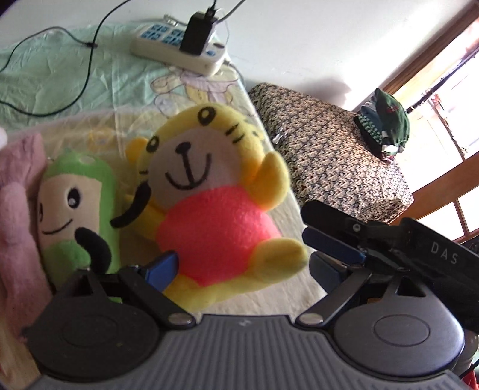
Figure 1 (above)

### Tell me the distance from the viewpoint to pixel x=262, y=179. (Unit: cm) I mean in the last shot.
~16.3 centimetres.

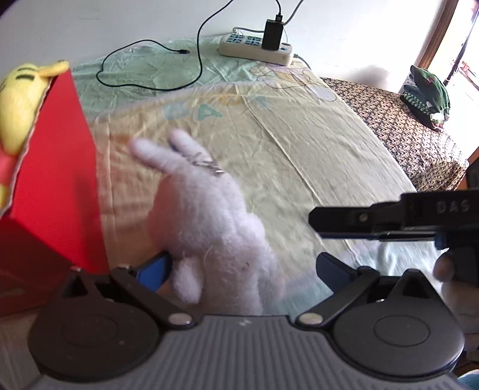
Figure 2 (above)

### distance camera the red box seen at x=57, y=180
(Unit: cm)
~10.7 centimetres.

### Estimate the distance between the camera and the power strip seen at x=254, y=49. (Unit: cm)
~39.8 centimetres.

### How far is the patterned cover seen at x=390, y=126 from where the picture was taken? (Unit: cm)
~60.1 centimetres.

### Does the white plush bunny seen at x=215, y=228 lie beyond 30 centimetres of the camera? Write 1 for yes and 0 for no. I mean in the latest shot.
0

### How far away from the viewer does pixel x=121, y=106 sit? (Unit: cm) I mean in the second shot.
~28.3 centimetres.

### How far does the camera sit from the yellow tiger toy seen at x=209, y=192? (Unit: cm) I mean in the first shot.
~15.7 centimetres.

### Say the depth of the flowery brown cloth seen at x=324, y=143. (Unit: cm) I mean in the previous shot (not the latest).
~62.7 centimetres.

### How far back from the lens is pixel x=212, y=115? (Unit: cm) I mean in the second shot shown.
~29.1 centimetres.

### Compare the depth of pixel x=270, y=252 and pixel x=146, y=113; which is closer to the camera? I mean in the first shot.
Pixel x=270, y=252.

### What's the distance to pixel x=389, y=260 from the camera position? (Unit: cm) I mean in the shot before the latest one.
~10.3 centimetres.

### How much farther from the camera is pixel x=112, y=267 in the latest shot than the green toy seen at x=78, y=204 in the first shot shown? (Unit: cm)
5.2 centimetres.

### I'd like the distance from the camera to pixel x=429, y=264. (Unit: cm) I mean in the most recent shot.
~20.6 centimetres.

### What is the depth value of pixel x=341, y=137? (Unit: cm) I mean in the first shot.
~70.1 centimetres.

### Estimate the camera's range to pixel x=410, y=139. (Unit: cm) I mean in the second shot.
~59.3 centimetres.

